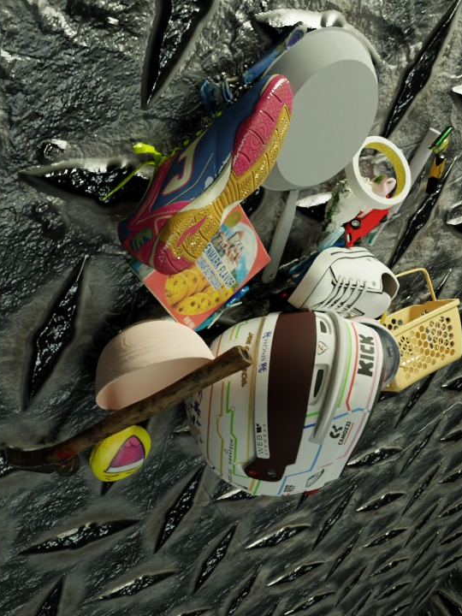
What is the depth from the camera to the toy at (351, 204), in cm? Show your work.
Edges: (321, 223), (396, 180)
Physical span across the line of sight ≈ 11.6 cm
Apparent span = √((396 − 321)² + (223 − 180)²) = 86 px
Focal length ≈ 790 px
Depth = focal length × physical span ÷ apparent span = 790 × 11.6 ÷ 86 = 106.6 cm
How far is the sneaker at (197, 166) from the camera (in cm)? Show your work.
Edges: (288, 79), (136, 260)
Physical span across the line of sight ≈ 24.5 cm
Apparent span = √((288 − 136)² + (260 − 79)²) = 236 px
Depth = focal length × physical span ÷ apparent span = 790 × 24.5 ÷ 236 = 82.0 cm
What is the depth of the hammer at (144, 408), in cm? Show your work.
Edges: (13, 468), (252, 360)
Physical span across the line of sight ≈ 31.5 cm
Apparent span = √((252 − 13)² + (468 − 360)²) = 262 px
Depth = focal length × physical span ÷ apparent span = 790 × 31.5 ÷ 262 = 95.0 cm
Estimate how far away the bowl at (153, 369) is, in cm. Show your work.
Edges: (96, 403), (205, 342)
Physical span across the line of sight ≈ 15.2 cm
Apparent span = √((205 − 96)² + (403 − 342)²) = 125 px
Depth = focal length × physical span ÷ apparent span = 790 × 15.2 ÷ 125 = 96.1 cm
